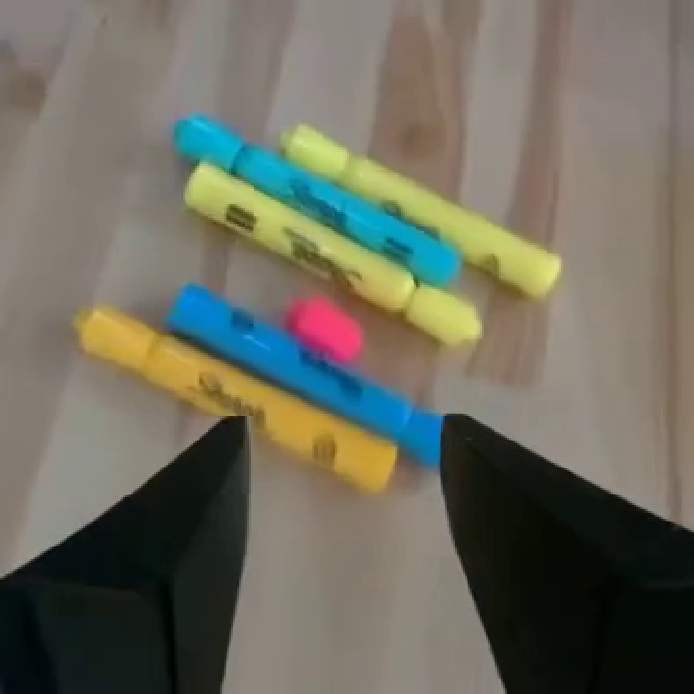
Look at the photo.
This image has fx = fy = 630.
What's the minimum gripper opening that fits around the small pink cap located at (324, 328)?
From the image, the width of the small pink cap located at (324, 328) is estimated at 1.9 cm.
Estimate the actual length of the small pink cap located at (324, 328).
The length of the small pink cap located at (324, 328) is about 3.0 cm.
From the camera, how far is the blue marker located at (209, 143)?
The z-distance from the camera to the blue marker located at (209, 143) is 24.4 cm.
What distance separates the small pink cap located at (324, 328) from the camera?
The camera is separated from the small pink cap located at (324, 328) by 22.9 cm.
